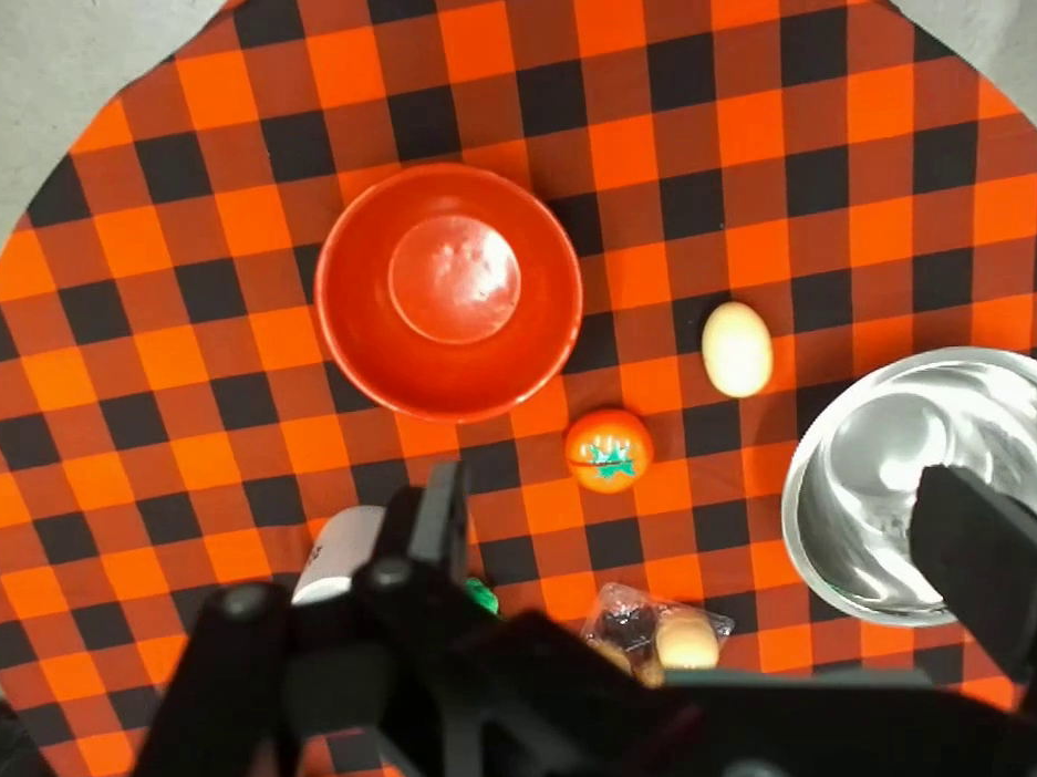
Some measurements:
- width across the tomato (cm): 5.9
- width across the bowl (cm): 16.4
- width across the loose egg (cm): 4.4
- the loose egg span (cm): 6.4
